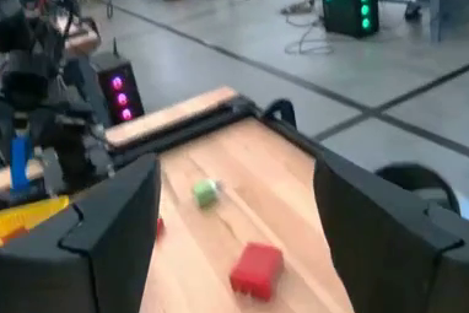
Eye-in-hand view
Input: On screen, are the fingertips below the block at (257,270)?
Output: No.
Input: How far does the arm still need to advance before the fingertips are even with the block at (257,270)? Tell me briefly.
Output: About 260 millimetres along the axis.
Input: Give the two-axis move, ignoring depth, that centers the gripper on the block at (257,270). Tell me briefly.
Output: 49 millimetres to the right and 281 millimetres down.
